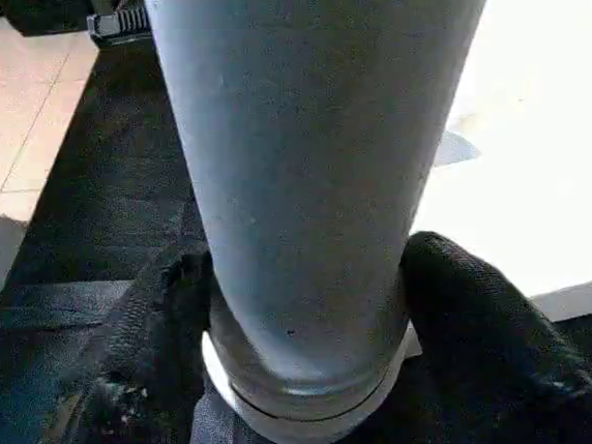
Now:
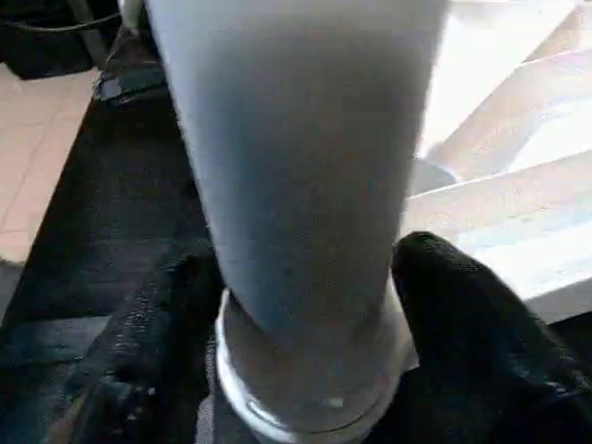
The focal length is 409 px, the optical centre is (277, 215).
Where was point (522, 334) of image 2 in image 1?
on the gripper
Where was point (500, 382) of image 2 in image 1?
on the gripper
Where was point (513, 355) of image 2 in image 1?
on the gripper
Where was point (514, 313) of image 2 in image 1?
on the gripper
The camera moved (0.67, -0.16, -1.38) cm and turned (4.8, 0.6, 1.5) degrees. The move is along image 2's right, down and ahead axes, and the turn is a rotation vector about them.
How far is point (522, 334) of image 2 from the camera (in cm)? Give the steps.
In image 1: it moves with the camera, so can't triangulate
Depth by eye ≈ 6.5 cm
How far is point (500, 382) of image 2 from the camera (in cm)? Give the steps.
In image 1: it moves with the camera, so can't triangulate
Depth by eye ≈ 6.4 cm
